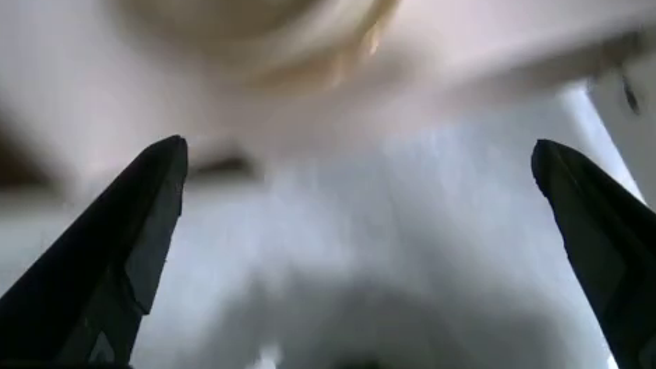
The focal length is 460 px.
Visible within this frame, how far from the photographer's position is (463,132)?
620 mm

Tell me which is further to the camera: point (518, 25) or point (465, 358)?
point (465, 358)

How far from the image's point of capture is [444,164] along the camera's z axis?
633 millimetres

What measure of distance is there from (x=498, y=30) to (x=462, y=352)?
1.752 ft

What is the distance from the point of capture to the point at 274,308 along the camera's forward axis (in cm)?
72.7

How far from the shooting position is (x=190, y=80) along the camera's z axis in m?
0.294

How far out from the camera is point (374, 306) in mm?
683

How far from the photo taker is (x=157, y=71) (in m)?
0.297

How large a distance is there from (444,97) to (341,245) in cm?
27.3

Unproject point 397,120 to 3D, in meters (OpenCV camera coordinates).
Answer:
(0.083, -0.075, 0.536)

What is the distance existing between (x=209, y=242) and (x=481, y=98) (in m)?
0.472

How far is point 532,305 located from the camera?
621mm

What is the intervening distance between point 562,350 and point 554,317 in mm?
44

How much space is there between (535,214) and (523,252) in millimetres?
53

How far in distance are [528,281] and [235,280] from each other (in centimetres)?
43.2

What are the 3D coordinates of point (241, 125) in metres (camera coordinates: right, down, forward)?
(-0.055, -0.038, 0.292)

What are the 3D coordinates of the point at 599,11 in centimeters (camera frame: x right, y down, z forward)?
(13.6, -8.7, 22.4)

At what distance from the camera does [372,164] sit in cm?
65.8

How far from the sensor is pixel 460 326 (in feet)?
2.141

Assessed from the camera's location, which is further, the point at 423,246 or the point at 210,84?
the point at 423,246

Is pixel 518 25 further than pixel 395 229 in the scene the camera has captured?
No
